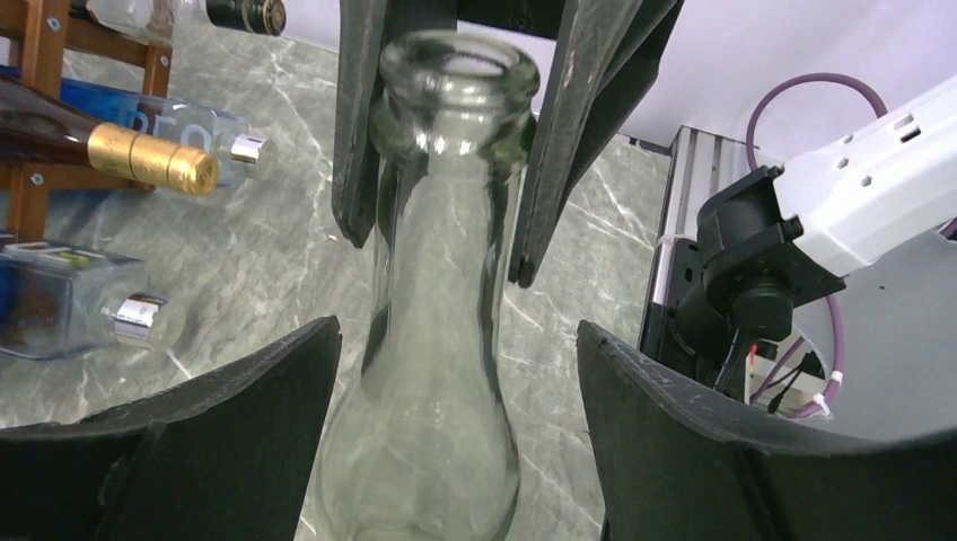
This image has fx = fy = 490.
What's the distance between the gripper's fingertips and the gold foil cap located at column 152, row 158?
Options: 0.476 meters | 0.243 meters | 0.124 meters | 0.932 meters
0.243 meters

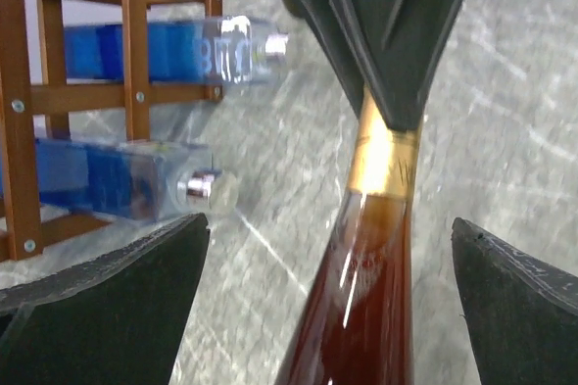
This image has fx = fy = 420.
What's the distance between the gripper's fingertips and the rack located at column 11, row 105?
Options: 0.590 meters | 0.278 meters | 1.249 meters
0.278 meters

